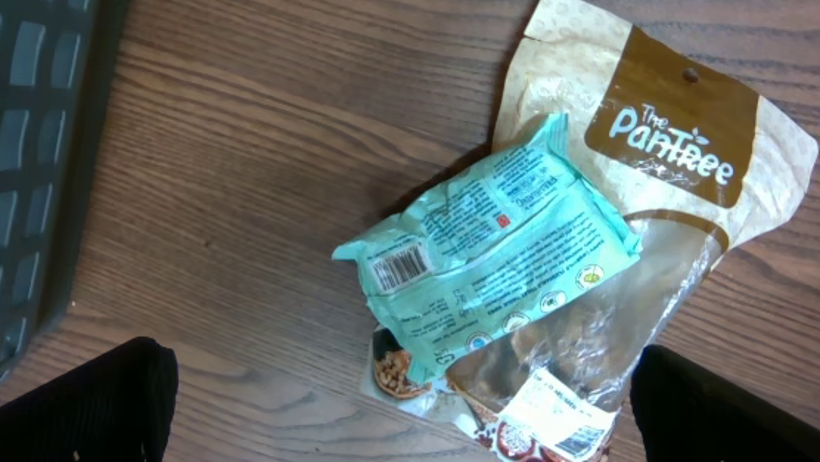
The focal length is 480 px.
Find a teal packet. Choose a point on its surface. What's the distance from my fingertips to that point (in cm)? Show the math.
Where the fingertips would meet: pixel (393, 367), depth ≈ 9.5 cm
Teal packet: pixel (509, 239), depth ≈ 21.5 cm
Ahead = object depth − fingertip depth = 21.5 − 9.5 = 12.0 cm
Right of the fingertips ≈ 5.1 cm
Down from the fingertips ≈ -1.5 cm
Total distance = √(ahead² + right² + down²) = √(12.0² + 5.1² + (-1.5)²) = 13.1 cm
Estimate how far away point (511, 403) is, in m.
0.23
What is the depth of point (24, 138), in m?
0.20
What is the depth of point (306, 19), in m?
0.25
